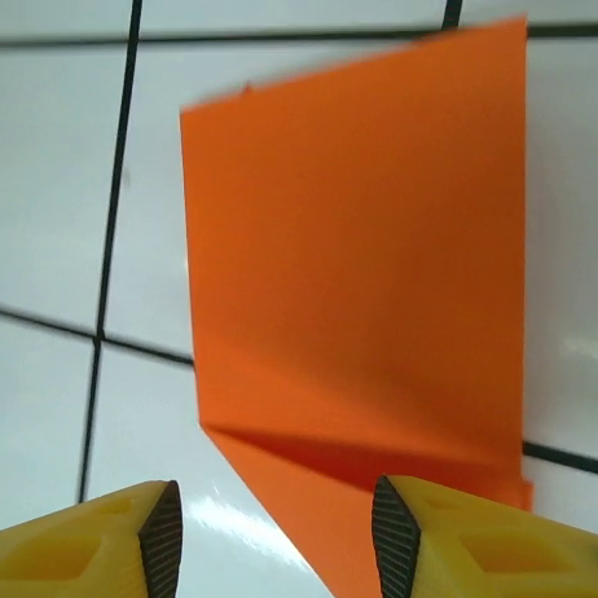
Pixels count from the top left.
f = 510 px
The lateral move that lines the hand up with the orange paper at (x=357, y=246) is twenty millimetres to the right.
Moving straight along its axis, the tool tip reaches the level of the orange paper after forty-eight millimetres.
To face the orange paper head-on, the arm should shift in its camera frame up.
